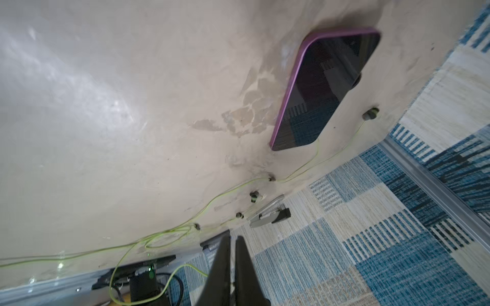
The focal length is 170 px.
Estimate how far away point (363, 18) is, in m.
0.14
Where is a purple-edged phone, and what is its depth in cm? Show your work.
Location: (326, 90)
Edges: (286, 149), (347, 28)
Size in pixels = sqrt((347 - 286)^2 + (149 - 28)^2) = 136 px
True size ≈ 14.7 cm
Distance from the camera = focal length * true size / size in pixels = 170 * 14.7 / 136 = 18.4 cm
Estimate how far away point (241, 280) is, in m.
0.06
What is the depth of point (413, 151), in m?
0.48
